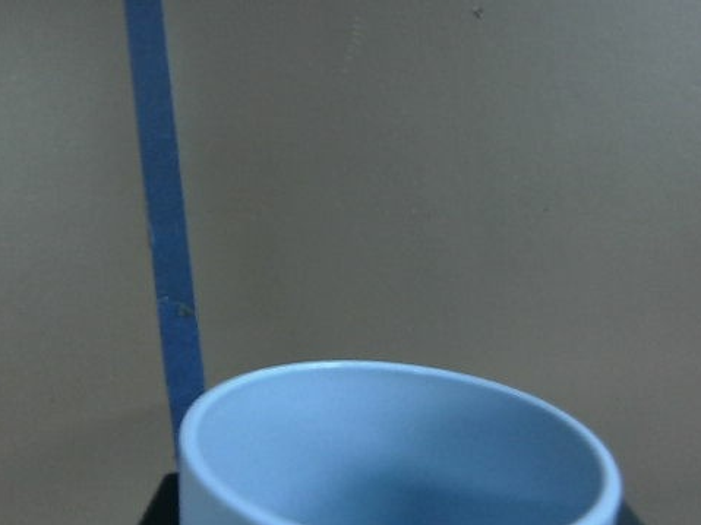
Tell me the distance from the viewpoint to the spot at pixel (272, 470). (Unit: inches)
6.0in
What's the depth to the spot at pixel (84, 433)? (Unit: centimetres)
17.9cm
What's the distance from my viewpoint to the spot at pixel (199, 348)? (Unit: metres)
0.184m
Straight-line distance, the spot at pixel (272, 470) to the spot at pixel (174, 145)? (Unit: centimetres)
8.8cm
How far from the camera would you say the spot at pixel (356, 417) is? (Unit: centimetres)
17.1cm
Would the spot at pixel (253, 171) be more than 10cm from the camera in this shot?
yes
